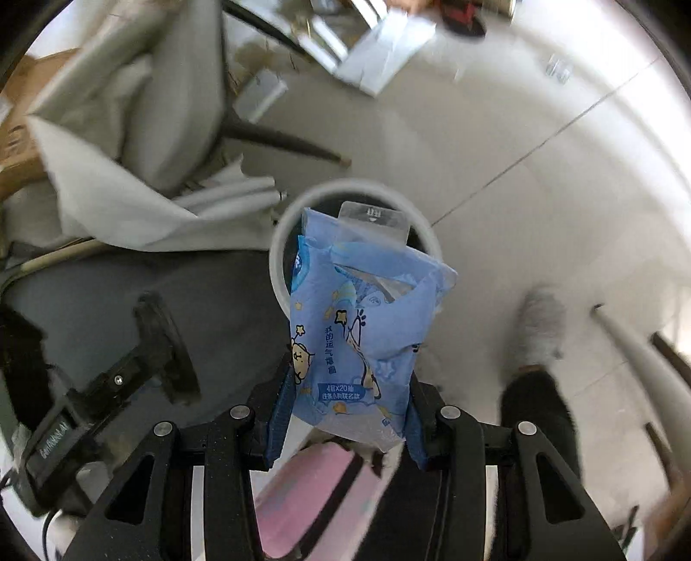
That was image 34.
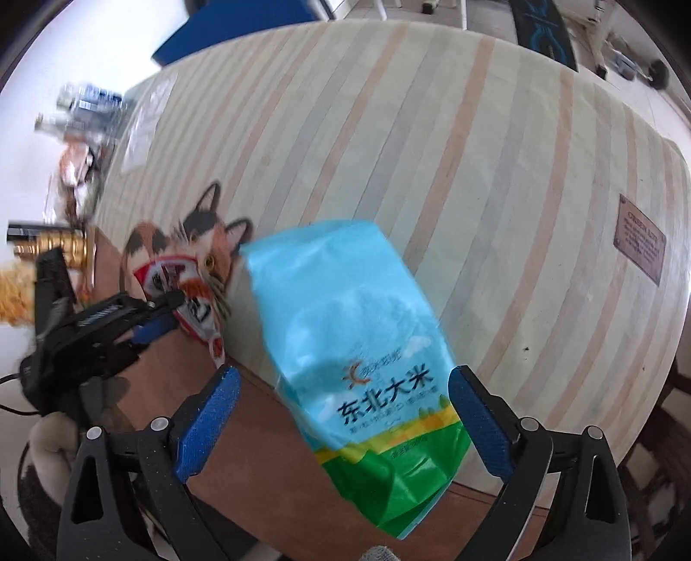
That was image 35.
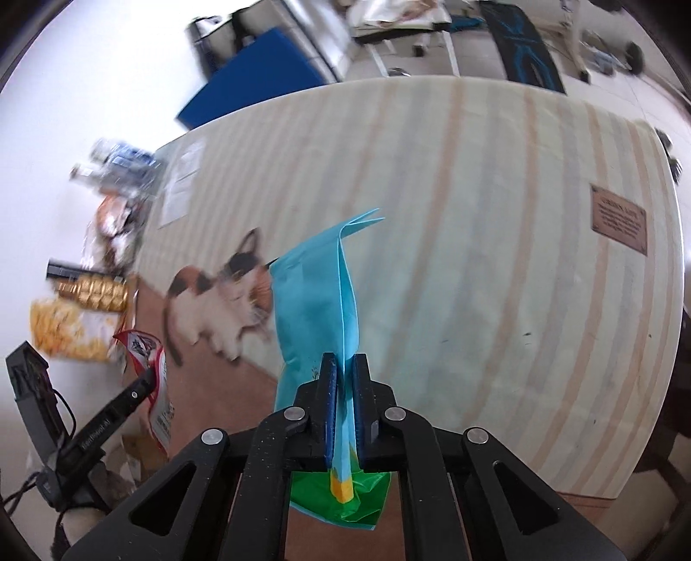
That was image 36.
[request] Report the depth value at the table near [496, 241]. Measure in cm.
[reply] Close to 21.3cm.
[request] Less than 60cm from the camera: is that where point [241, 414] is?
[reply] Yes
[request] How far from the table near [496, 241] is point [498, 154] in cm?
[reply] Close to 10.1cm.
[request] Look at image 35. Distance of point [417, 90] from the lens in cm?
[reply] The depth is 18.4cm.
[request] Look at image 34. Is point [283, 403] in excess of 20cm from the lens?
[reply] No
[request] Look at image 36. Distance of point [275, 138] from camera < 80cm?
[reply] Yes
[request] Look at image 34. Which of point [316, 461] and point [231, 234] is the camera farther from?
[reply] Point [316, 461] is the more distant one.
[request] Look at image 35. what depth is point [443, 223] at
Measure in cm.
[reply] Close to 18.6cm.
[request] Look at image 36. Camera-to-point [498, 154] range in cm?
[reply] Point [498, 154] sits about 21.6cm away.
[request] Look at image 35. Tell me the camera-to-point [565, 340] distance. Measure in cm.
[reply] Somewhere near 15.6cm.
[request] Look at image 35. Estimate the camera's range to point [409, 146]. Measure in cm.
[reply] I'd say 19.1cm.
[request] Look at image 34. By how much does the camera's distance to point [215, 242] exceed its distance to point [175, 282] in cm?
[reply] I'd say 6.4cm.
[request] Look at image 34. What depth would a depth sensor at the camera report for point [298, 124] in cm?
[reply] Estimated at 54.9cm.
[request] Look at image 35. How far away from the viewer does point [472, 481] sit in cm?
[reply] 18.1cm.
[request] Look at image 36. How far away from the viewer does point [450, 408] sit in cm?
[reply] Depth: 21.2cm.
